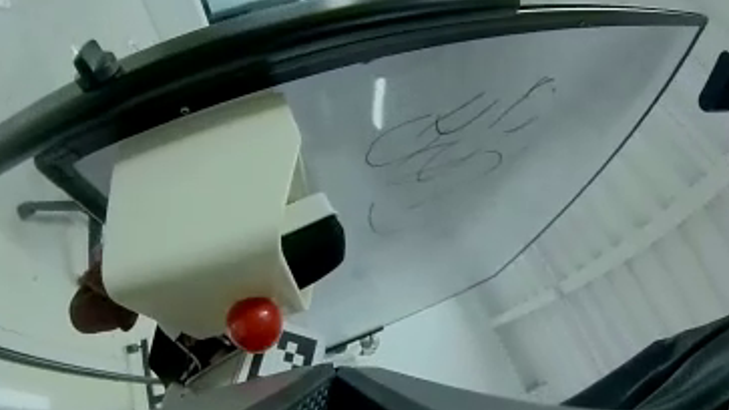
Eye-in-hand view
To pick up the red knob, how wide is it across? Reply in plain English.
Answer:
Close to 1 inch.
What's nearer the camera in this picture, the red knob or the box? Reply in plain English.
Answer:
the box
